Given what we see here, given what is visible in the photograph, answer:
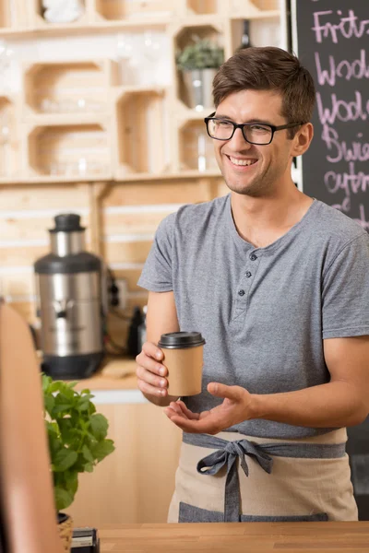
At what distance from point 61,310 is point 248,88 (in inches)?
63.4

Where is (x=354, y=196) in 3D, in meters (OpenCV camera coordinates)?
(0.59, -0.28, 2.59)

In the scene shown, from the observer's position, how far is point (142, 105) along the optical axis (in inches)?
127

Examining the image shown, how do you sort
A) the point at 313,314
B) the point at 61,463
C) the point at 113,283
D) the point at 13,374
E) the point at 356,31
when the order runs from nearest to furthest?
the point at 13,374 < the point at 61,463 < the point at 313,314 < the point at 356,31 < the point at 113,283

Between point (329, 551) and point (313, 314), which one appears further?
point (313, 314)

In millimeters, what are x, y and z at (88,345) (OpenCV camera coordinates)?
(-374, 266, 2898)

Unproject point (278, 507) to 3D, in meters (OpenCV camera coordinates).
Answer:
(0.18, 0.45, 1.47)

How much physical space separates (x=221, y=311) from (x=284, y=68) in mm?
499

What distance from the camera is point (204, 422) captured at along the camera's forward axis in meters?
1.29

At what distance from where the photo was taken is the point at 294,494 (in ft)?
4.83

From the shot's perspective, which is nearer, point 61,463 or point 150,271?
point 61,463

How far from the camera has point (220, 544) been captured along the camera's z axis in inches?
46.8

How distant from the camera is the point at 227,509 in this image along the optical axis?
1.47m

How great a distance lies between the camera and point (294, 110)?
4.87ft

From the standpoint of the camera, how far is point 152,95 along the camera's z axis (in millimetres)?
3180

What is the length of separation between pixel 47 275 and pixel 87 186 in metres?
0.54

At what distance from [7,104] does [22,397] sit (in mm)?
2882

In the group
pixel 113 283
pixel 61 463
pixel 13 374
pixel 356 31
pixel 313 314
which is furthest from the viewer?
pixel 113 283

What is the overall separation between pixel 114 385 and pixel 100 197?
910 mm

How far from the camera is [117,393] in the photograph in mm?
2752

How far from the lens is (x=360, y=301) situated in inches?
56.9

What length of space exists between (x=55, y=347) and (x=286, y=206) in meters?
1.58
